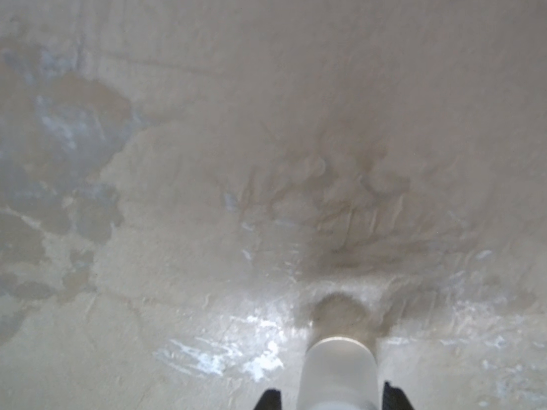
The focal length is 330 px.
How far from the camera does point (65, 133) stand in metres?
0.11

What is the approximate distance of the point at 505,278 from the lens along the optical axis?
9.0 centimetres

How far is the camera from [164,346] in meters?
0.12

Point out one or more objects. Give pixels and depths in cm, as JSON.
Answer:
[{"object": "small translucent cap", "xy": [336, 408], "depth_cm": 8.7}]

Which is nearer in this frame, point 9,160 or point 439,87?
point 439,87

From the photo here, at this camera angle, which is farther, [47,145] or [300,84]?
[47,145]

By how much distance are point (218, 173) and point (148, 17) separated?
0.04 metres

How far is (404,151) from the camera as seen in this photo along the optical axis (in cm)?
8.7

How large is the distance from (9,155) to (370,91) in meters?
0.11

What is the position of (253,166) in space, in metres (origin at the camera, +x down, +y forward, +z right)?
(-0.010, 0.098, -0.005)

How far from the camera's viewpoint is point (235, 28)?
89 mm

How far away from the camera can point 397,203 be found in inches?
3.59

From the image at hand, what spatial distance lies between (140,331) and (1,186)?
0.194 feet

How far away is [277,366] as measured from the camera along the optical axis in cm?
11.7

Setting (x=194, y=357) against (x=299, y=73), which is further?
(x=194, y=357)

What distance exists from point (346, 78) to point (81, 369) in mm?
134

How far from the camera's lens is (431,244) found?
92 mm

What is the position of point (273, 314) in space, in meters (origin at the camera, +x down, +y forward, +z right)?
(0.034, 0.111, 0.001)
